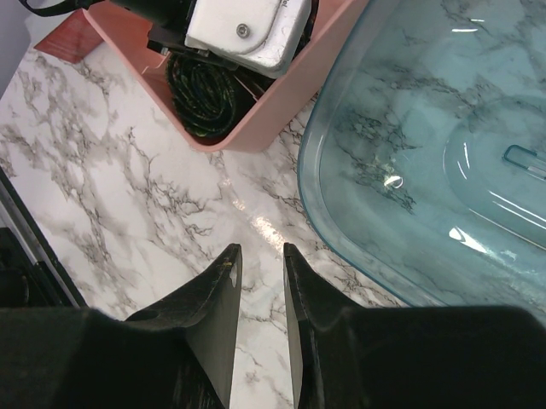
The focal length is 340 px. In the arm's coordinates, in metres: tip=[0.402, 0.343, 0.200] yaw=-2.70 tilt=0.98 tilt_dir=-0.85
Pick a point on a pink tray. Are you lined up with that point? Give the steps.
Pink tray: pixel (122, 29)
Going straight down, the gripper lands at: (319, 239)
Error right in the image ≈ -0.189 m
Error up in the image ≈ 0.200 m
Image right, in the arm's axes = (cos(yaw), sin(yaw)) = (cos(-2.70), sin(-2.70)) = (-0.904, -0.427)
Image up, in the arm's axes = (-sin(yaw), cos(yaw)) = (0.427, -0.904)
Move = error right × image right + error up × image up = -0.189 × (-0.904, -0.427) + 0.200 × (0.427, -0.904) = (0.256, -0.100) m
Goal = tip + move = (0.402, 0.343) + (0.256, -0.100) = (0.658, 0.243) m
Distance to move = √(0.256² + (-0.100)²) = 0.275 m
Lined up (within 0.02 m)? 0.275 ≥ 0.02, so no
